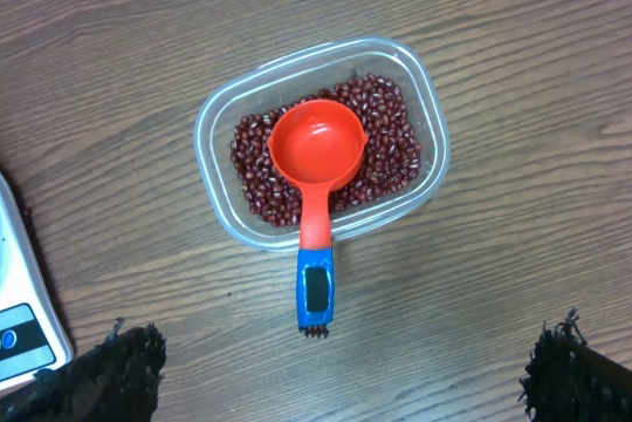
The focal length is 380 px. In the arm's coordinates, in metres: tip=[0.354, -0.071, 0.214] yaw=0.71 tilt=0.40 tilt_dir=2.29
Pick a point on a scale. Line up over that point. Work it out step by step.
Scale: pixel (25, 346)
Spot straight below the gripper: (353, 244)
Offset right in the image ~ -0.269 m
Offset up in the image ~ -0.085 m
Image right, in the arm's axes = (cos(yaw), sin(yaw)) = (cos(0.71), sin(0.71)) = (0.758, 0.652)
Image up, in the arm's axes = (-sin(yaw), cos(yaw)) = (-0.652, 0.758)
Move = offset right * image right + offset up * image up = -0.269 * (0.758, 0.652) + (-0.085) * (-0.652, 0.758) = (-0.148, -0.240) m
Target = tip + move = (0.354, -0.071) + (-0.148, -0.240) = (0.206, -0.311) m
Length of the move = sqrt((-0.148)**2 + (-0.240)**2) = 0.282 m
Lined up before moving (within 0.02 m)? 0.282 >= 0.02, so no
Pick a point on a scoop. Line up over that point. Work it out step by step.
Scoop: pixel (320, 138)
Spot straight below the gripper: (353, 244)
Offset right in the image ~ -0.025 m
Offset up in the image ~ 0.080 m
Image right, in the arm's axes = (cos(yaw), sin(yaw)) = (cos(0.71), sin(0.71)) = (0.758, 0.652)
Image up, in the arm's axes = (-sin(yaw), cos(yaw)) = (-0.652, 0.758)
Move = offset right * image right + offset up * image up = -0.025 * (0.758, 0.652) + 0.080 * (-0.652, 0.758) = (-0.071, 0.044) m
Target = tip + move = (0.354, -0.071) + (-0.071, 0.044) = (0.283, -0.027) m
Length of the move = sqrt((-0.071)**2 + 0.044**2) = 0.084 m
Lined up before moving (within 0.02 m)? 0.084 >= 0.02, so no
